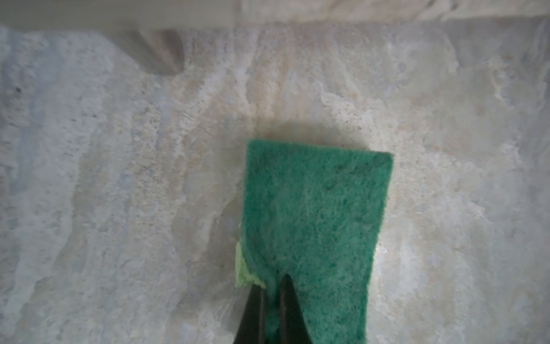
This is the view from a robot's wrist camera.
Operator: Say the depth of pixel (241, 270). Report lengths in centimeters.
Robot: 9 centimeters
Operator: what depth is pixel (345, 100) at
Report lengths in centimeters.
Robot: 11 centimeters
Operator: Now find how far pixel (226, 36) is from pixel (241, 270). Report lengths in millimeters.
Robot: 104 millimeters
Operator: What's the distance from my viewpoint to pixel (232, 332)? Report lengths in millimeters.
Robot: 108 millimeters
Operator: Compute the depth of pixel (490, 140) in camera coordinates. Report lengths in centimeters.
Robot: 12 centimeters
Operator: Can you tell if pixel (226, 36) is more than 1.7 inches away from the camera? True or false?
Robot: True
